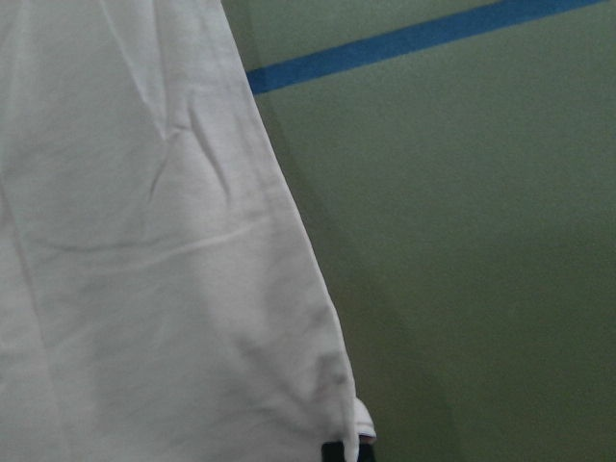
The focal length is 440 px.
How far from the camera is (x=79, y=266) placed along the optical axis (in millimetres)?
172

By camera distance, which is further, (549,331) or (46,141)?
(46,141)

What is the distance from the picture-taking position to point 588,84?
0.523ft

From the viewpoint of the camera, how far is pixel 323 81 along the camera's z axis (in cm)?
17.1

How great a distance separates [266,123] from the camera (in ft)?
0.567

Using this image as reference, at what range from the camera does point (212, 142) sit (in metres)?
0.171

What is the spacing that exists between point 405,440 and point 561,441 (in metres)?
0.053

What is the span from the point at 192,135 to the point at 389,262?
0.293ft

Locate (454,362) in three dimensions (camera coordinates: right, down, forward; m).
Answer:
(0.052, 0.047, 0.158)

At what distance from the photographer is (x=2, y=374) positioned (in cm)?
17.3

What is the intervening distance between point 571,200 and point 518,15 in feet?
0.232

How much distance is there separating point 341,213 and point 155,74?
9.0cm

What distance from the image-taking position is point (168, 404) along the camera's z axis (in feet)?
0.546

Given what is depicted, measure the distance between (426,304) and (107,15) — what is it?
0.545 feet

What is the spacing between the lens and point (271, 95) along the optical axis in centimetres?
17.3

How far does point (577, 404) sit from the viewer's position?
0.152 metres

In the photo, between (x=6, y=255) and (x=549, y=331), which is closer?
(x=549, y=331)

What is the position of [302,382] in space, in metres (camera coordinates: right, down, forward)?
(-0.002, 0.054, 0.157)

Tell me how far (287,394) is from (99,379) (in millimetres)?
73

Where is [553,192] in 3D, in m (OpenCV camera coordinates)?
(0.087, -0.013, 0.158)
